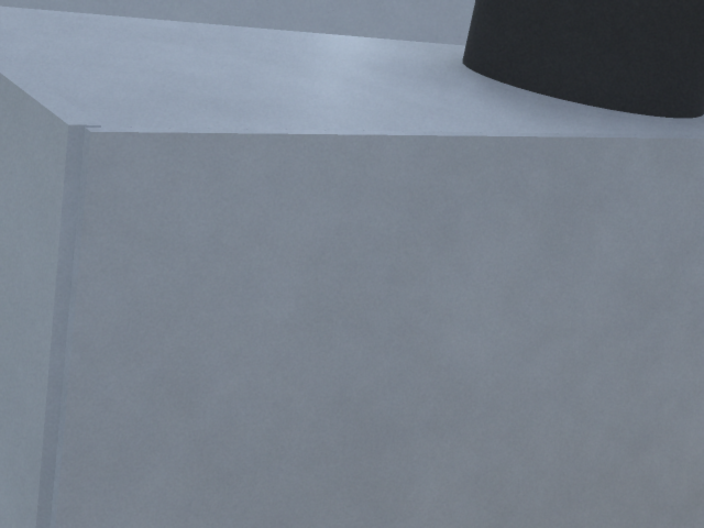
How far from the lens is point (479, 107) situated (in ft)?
1.090

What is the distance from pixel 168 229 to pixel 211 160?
0.020m

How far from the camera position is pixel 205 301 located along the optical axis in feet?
0.833

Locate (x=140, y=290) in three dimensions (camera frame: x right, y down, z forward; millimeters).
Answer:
(-52, 7, 241)

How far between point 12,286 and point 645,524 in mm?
308

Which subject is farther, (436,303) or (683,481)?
(683,481)

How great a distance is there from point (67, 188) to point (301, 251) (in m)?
0.068

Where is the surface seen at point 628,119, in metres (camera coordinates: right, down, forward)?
(0.102, -0.053, 0.364)

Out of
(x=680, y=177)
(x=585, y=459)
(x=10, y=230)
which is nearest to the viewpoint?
(x=10, y=230)

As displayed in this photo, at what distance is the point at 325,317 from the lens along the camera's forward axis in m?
0.280

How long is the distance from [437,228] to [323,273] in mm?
40

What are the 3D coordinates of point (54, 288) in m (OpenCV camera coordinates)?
(-0.070, 0.006, 0.232)

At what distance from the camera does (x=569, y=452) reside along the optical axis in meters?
0.383

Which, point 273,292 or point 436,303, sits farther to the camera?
point 436,303

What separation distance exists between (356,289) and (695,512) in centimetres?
26.9

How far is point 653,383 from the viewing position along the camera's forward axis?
400mm

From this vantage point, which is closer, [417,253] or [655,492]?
[417,253]

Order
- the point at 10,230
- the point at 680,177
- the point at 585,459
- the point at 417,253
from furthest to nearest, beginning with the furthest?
the point at 585,459
the point at 680,177
the point at 417,253
the point at 10,230

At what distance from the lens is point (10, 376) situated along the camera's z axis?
0.263 metres

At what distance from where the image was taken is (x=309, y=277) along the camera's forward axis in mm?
271

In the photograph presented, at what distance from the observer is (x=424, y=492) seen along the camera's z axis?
33.9cm

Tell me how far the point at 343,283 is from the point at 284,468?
0.060m

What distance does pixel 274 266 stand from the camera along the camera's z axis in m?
0.263
